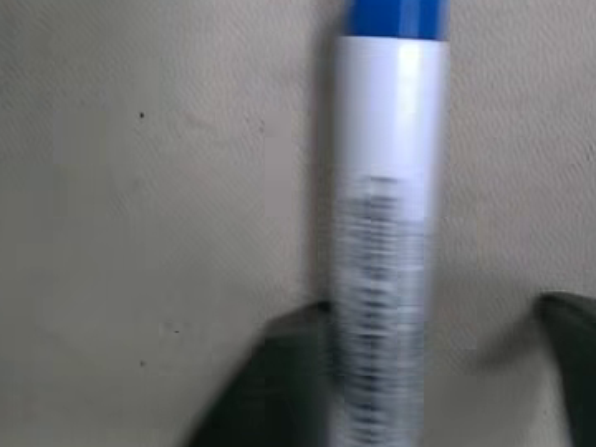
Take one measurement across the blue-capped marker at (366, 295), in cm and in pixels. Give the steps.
True size ≈ 1.5 cm
Edges: (331, 294), (425, 299)
Size in pixels = sqrt((425 - 331)^2 + (299 - 294)^2) = 94 px
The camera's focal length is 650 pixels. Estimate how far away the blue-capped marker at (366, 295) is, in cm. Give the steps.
Depth = focal length * true size / size in pixels = 650 * 1.5 / 94 = 10.4 cm
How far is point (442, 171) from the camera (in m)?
0.103
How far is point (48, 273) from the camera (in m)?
0.110
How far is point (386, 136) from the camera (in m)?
0.092
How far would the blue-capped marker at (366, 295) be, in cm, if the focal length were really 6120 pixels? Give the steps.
Depth = focal length * true size / size in pixels = 6120 * 1.5 / 94 = 97.7 cm
